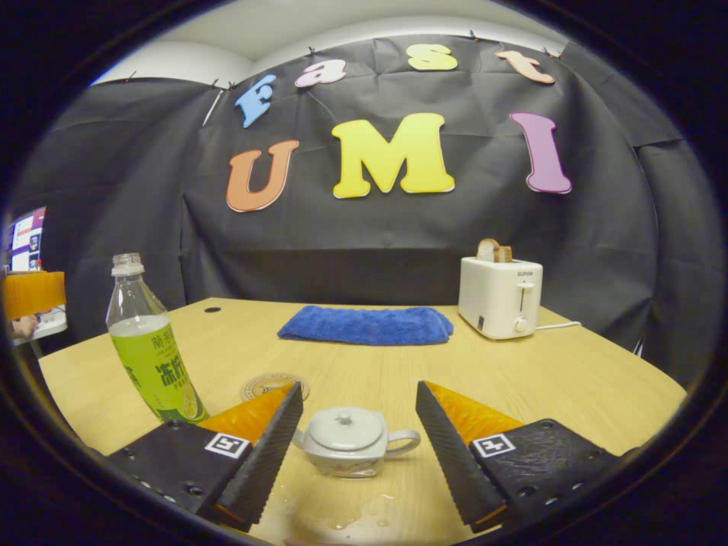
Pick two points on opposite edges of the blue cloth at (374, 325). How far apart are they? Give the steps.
Real size ≈ 36.2 cm
Edge pixels: (285, 324), (453, 327)
Apparent size = √((453 − 285)² + (327 − 324)²) = 168 px
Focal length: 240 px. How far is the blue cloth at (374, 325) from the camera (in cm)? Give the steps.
Depth = focal length × real size / apparent size = 240 × 36.2 / 168 = 51.7 cm
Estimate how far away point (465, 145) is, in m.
0.564
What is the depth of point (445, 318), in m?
0.521
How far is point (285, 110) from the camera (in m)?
0.740
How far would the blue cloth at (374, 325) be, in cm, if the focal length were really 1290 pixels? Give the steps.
Depth = focal length × real size / apparent size = 1290 × 36.2 / 168 = 278.0 cm
